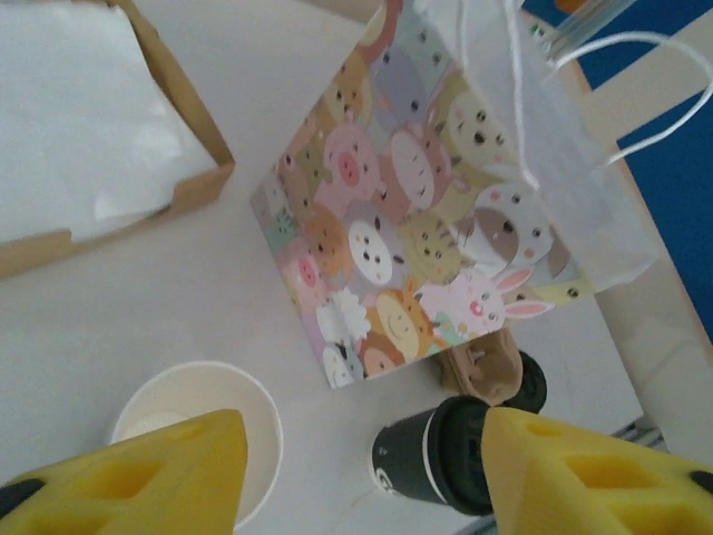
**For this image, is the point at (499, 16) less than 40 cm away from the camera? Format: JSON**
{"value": true}

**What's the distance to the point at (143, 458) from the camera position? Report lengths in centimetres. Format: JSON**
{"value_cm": 7.1}

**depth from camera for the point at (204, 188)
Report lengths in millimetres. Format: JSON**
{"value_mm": 381}

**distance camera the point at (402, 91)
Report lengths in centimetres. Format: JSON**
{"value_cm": 26.3}

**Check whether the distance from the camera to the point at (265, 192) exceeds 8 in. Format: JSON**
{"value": true}

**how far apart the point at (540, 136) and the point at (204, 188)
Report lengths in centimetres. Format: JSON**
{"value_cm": 27.8}

